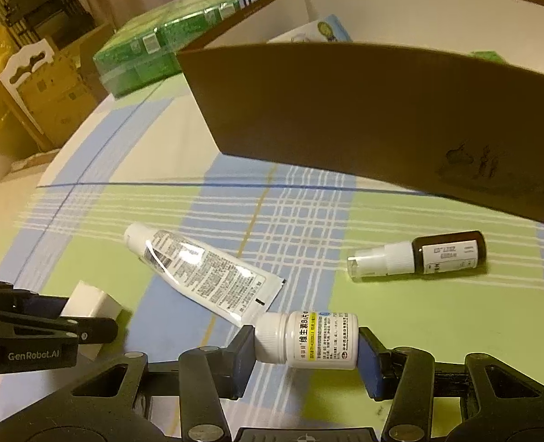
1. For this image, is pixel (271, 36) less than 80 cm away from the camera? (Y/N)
Y
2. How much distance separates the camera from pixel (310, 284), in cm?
Pixel (310, 284) sits 22.7 cm from the camera.
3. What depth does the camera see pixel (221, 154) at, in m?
Pixel (221, 154) sits 0.351 m from the camera.
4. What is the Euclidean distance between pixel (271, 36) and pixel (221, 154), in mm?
The distance of pixel (271, 36) from pixel (221, 154) is about 156 mm.
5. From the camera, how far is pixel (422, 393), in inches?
In camera coordinates, pixel (422, 393) has a depth of 2.6 in.
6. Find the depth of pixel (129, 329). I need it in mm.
Measured from the camera, pixel (129, 329) is 244 mm away.
